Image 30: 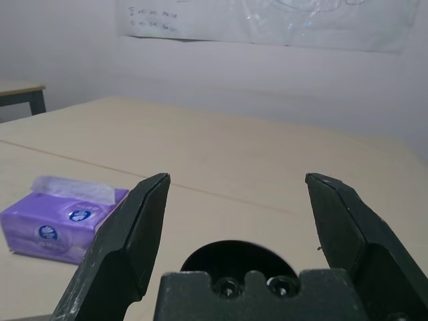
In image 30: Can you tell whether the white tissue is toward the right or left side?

Left

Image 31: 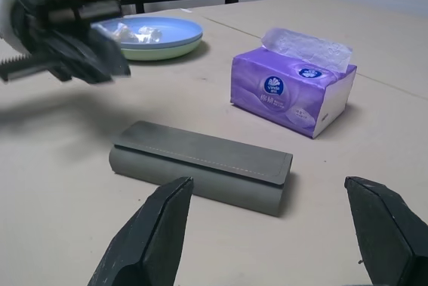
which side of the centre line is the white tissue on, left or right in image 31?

Right

